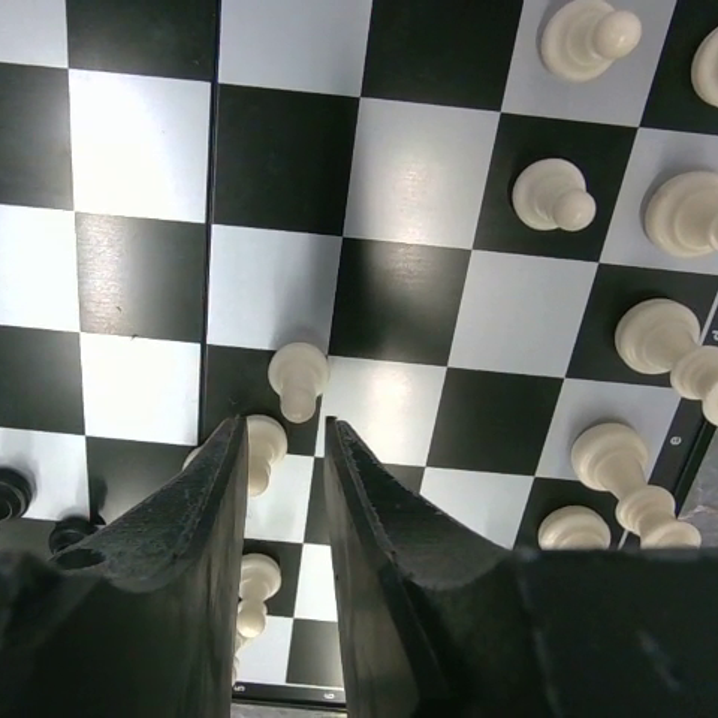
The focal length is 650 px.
Q: Which way should the camera pan to push the board at <192, 180> further from the centre of the view, left or right?
A: right
Q: Cropping away the half of the image without the part of the board at <192, 180>, which half would be kept, right or left?
A: left
